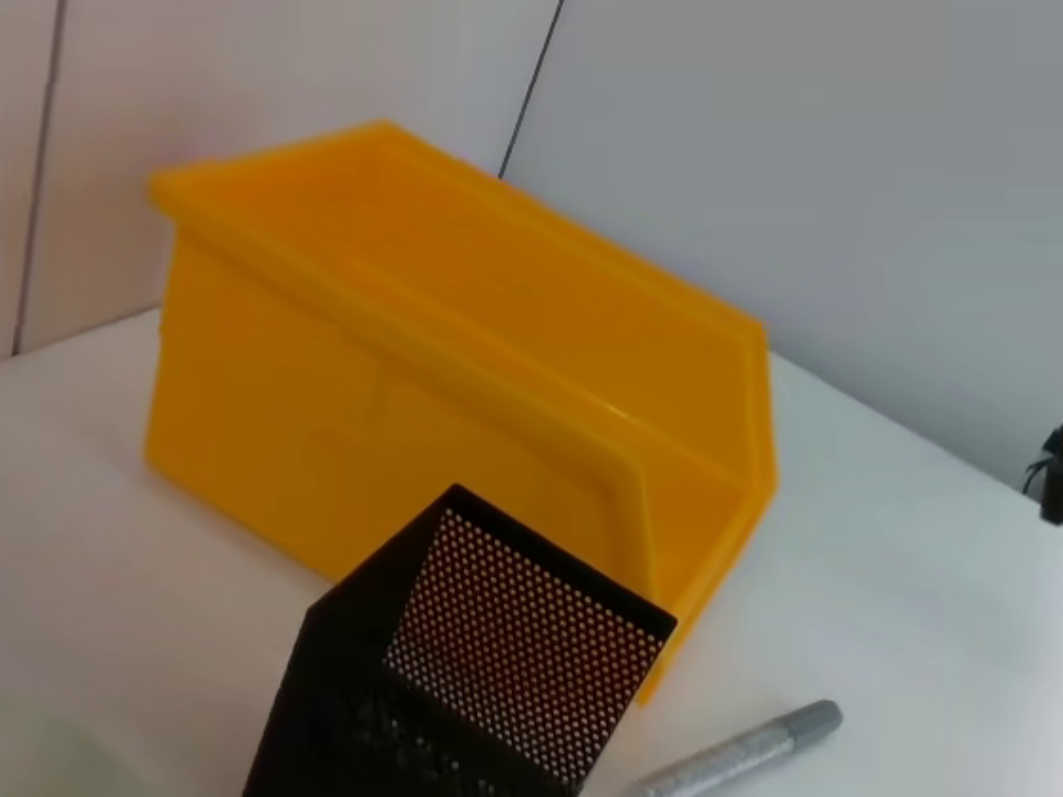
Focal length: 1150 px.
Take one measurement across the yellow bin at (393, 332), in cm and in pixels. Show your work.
True span ≈ 16.9 cm
Edge pixels: (330, 579), (536, 204)
Span in pixels = √((536 - 330)² + (579 - 204)²) = 428 px
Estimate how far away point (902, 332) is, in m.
0.73
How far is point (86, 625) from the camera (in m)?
0.37
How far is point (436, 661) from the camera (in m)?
0.33
